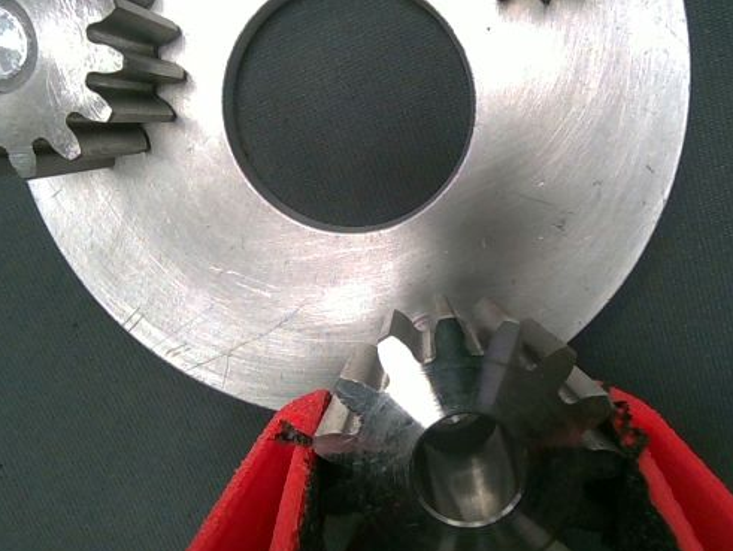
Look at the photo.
> From the camera, how far is the surface at (238, 311) in cm? Reply in plain English.
12.8 cm or so.
> How long would a straight line from the surface at (345, 357) to the surface at (499, 274) be in cm? Reply in plain English.
Roughly 3.9 cm.
> Depth of the surface at (609, 366) from the viewer in cm? Reply in plain English.
Its depth is about 13.3 cm.
> Say the depth of the surface at (479, 442). I need it in cm. Reply in plain English.
About 8.1 cm from the camera.
> Which object has the greater depth, the surface at (30, 505) or the surface at (345, 357)? Reply in plain English.
The surface at (30, 505) sits farther back.
